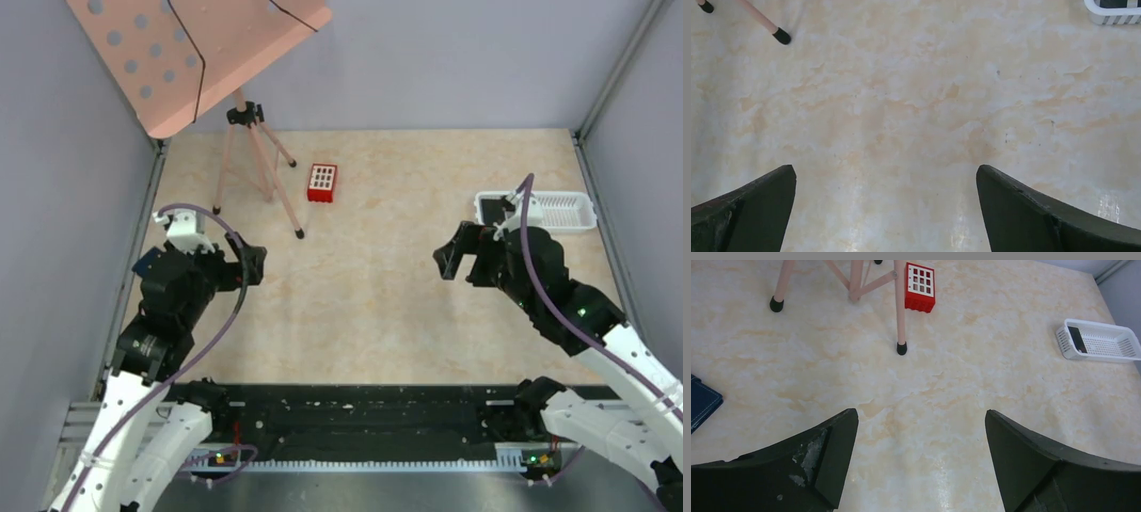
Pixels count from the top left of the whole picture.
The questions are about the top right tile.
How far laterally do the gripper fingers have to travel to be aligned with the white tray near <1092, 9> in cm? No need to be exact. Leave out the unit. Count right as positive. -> 21
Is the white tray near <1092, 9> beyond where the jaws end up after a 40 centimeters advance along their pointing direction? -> No
